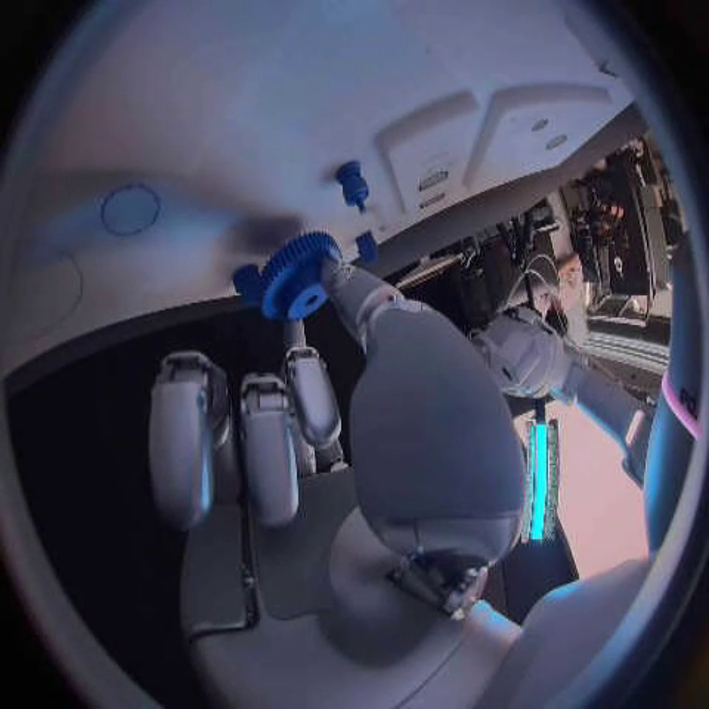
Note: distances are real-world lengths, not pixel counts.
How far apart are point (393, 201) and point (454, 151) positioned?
0.069 meters

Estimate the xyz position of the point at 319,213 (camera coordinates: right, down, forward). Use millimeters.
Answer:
(-21, -81, 128)

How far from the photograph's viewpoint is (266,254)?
146mm

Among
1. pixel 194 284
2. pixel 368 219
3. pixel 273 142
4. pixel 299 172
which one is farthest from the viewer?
pixel 368 219

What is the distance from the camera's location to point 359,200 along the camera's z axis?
0.326ft

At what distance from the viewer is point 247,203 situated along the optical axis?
8.3 cm

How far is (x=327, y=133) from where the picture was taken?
6.5cm

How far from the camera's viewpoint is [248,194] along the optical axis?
7.8 centimetres

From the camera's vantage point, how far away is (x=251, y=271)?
143 millimetres

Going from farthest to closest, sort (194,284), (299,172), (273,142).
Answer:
(194,284) → (299,172) → (273,142)

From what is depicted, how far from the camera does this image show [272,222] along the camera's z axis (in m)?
0.111

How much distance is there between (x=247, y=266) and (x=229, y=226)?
0.053m

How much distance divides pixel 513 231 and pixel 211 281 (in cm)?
85.5

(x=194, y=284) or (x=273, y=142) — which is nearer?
(x=273, y=142)

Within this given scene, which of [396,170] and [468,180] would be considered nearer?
[396,170]

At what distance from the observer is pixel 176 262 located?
8.6 centimetres

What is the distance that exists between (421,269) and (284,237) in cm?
155.4

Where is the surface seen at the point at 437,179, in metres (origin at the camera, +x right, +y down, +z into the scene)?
(0.068, -0.108, 0.121)

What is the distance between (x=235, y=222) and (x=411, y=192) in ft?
0.410

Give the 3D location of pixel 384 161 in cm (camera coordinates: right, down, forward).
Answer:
(2.1, -9.3, 9.7)

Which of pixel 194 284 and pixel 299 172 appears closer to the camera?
pixel 299 172

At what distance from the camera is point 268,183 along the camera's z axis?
0.079m

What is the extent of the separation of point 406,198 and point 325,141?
9.3 cm
